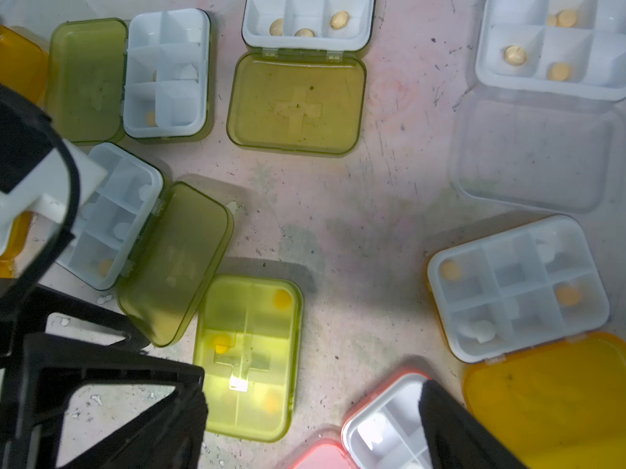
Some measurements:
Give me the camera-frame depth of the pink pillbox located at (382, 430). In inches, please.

6.5in

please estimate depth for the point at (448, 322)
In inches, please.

6.7in

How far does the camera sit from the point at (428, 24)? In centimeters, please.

20.4cm

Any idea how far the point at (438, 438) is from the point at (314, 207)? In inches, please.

5.7in

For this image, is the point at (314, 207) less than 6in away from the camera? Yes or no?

No

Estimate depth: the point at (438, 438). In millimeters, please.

80mm

